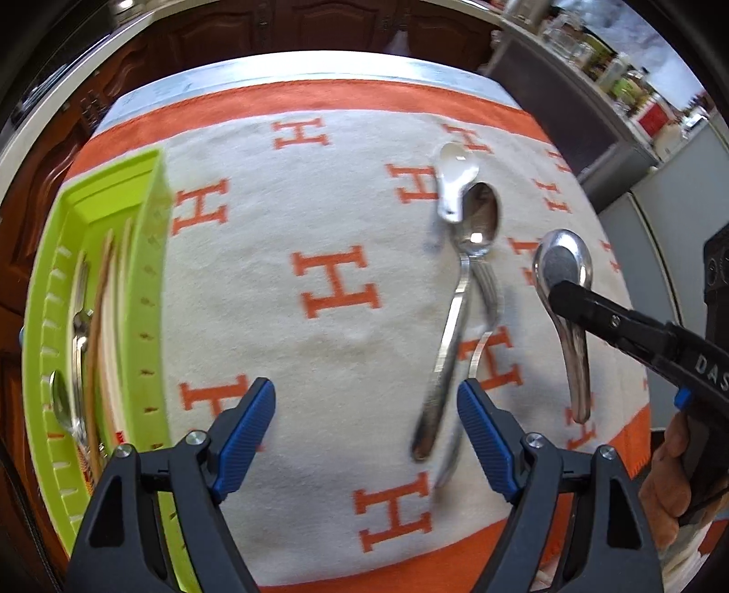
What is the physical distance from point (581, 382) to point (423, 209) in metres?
0.169

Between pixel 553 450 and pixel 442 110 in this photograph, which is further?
pixel 442 110

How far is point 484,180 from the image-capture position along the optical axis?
0.231 m

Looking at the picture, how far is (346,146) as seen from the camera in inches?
8.45

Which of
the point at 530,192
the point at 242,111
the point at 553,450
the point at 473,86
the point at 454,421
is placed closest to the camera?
the point at 553,450

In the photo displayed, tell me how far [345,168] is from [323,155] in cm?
2.3

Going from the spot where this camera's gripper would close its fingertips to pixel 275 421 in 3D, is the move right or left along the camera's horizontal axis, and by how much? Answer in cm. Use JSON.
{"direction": "left", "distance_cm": 4.9}

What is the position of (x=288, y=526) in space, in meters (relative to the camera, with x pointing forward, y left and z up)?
(0.126, 0.044, -0.128)

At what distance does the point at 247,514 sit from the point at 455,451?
135 mm

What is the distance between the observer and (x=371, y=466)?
0.146 m

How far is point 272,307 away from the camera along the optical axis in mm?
165

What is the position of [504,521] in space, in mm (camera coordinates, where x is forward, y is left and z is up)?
(142, -104, -155)

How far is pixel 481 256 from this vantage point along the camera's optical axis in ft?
0.663

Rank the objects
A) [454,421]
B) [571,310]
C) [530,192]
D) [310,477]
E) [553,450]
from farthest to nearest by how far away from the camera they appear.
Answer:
[530,192]
[454,421]
[310,477]
[571,310]
[553,450]

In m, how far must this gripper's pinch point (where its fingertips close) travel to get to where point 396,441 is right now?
0.053

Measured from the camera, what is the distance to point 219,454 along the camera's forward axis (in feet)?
0.220

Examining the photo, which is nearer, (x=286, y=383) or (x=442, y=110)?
(x=286, y=383)

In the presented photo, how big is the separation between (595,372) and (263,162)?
1.147 ft

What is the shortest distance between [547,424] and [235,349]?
8.99 inches

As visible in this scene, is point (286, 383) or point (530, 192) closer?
point (286, 383)

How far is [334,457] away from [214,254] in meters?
0.149

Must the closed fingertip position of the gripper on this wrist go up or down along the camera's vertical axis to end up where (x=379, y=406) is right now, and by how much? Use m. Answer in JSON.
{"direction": "down", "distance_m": 0.022}

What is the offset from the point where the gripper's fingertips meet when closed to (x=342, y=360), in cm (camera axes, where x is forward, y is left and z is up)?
(3.2, 1.1, 0.5)

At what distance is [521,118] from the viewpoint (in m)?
0.304

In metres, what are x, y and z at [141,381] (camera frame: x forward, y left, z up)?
(0.110, 0.117, -0.038)

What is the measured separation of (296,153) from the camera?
0.670 feet

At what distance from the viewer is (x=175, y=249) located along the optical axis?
6.44 inches
